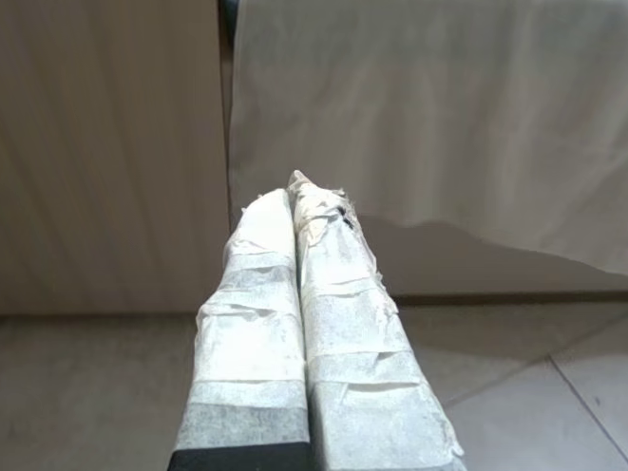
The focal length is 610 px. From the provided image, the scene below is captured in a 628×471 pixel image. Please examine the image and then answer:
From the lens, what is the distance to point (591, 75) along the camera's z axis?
0.439 meters

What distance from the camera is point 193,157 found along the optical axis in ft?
1.508

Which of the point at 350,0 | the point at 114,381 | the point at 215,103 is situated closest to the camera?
the point at 350,0

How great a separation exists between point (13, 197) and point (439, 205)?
1.204 ft

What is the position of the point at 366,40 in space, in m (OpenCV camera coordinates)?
(0.032, -0.125, 0.398)

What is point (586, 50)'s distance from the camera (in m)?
0.421

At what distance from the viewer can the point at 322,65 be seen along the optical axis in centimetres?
40.9

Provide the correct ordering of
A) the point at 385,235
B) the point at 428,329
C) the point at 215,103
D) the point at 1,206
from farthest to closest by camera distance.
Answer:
1. the point at 428,329
2. the point at 385,235
3. the point at 1,206
4. the point at 215,103

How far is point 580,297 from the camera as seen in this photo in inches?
31.42

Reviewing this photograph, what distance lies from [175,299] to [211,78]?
1.111 feet

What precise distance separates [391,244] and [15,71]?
1.257ft

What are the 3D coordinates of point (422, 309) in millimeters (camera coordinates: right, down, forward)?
(130, 92, 779)

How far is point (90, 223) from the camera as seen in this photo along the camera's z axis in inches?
20.90

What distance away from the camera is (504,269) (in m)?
0.693

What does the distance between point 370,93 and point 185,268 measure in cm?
27.7

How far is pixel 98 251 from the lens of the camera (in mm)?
571

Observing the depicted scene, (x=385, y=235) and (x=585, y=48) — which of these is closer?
(x=585, y=48)

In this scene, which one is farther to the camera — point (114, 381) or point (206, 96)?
point (114, 381)

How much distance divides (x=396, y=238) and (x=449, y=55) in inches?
9.23

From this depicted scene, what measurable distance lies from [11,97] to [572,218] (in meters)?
0.481

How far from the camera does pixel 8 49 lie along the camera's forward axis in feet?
1.167

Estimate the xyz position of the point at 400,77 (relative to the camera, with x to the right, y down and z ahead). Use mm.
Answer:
(57, -107, 425)

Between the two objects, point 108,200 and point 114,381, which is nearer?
point 108,200
